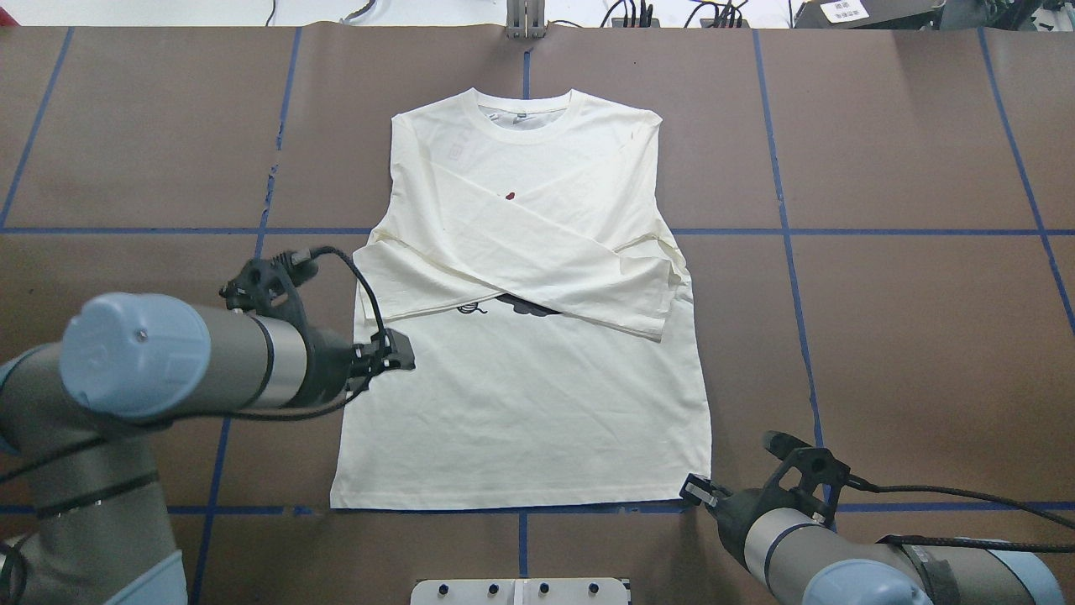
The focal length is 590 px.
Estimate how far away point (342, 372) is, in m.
0.54
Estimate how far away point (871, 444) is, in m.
0.79
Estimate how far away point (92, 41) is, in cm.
102.6
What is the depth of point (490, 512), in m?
0.76
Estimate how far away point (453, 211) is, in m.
0.90
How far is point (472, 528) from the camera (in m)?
0.75
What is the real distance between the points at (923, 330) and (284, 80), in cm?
108.3
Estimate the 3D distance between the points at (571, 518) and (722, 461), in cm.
21.4
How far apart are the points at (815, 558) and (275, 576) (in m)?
0.62
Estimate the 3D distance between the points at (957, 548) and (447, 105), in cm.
87.6
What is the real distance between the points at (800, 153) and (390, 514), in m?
0.82
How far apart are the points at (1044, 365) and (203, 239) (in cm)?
124.1
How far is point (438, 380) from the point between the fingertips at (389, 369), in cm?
14.7
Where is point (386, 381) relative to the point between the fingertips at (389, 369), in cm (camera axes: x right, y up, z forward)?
-3.9, -3.2, 14.0
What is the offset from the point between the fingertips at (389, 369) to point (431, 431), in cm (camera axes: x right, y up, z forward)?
2.7, -9.7, 11.4
